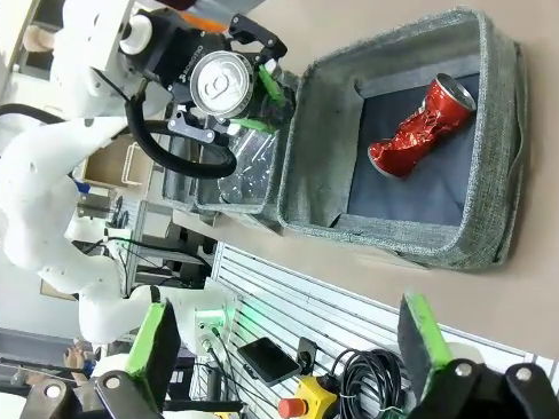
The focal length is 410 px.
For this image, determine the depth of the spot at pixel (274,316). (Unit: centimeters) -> Around 91.5 centimeters
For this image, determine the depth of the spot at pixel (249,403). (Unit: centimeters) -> Around 93.4 centimeters
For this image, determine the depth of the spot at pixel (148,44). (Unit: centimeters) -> Around 36.7 centimeters
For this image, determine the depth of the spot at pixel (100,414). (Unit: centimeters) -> Around 9.6 centimeters
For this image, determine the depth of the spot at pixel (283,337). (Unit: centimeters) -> Around 87.4 centimeters
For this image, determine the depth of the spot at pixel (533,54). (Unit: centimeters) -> Around 33.7 centimeters
